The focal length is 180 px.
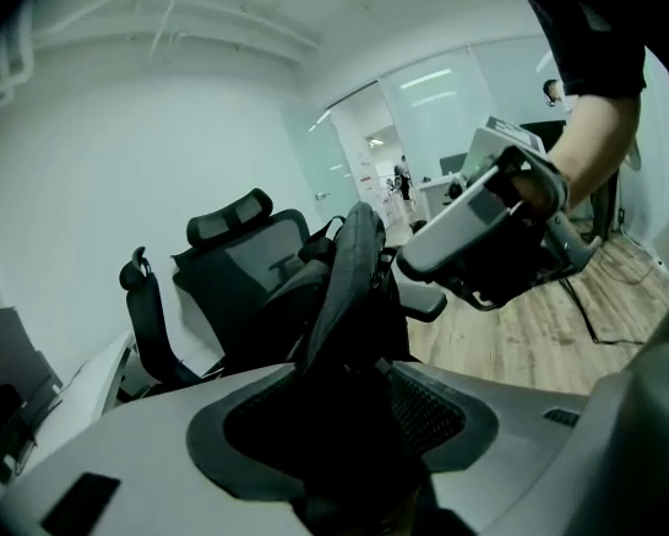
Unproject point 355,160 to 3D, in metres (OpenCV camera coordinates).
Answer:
(0.391, -2.071, 3.262)

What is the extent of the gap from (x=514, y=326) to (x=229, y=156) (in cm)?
274.5

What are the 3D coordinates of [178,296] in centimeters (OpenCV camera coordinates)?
(-125.7, 21.6, 124.4)

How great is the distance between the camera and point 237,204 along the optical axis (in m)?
0.760

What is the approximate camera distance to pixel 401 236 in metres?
3.188

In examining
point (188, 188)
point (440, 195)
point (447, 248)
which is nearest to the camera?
point (447, 248)

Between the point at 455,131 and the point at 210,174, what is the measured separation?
2988 mm

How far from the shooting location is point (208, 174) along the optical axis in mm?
1491

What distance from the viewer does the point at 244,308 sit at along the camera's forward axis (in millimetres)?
638

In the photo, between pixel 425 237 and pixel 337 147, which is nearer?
pixel 425 237

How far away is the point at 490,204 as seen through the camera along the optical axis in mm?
91

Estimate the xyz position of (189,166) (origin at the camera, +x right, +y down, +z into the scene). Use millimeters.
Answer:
(-1323, -926, 1337)

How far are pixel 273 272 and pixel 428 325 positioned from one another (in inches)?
40.11

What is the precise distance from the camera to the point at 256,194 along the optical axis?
2.385 feet

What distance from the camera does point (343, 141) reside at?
3014mm

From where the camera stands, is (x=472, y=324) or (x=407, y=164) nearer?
(x=472, y=324)

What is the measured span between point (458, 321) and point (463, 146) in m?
2.412

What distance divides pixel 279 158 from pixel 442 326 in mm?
2494

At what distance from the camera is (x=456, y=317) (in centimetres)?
106.3

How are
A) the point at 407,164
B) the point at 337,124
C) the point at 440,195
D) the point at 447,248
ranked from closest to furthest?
the point at 447,248 < the point at 440,195 < the point at 407,164 < the point at 337,124

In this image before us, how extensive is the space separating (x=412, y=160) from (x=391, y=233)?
1.470 metres

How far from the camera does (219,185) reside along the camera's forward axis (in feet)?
5.180

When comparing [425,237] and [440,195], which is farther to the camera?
[440,195]
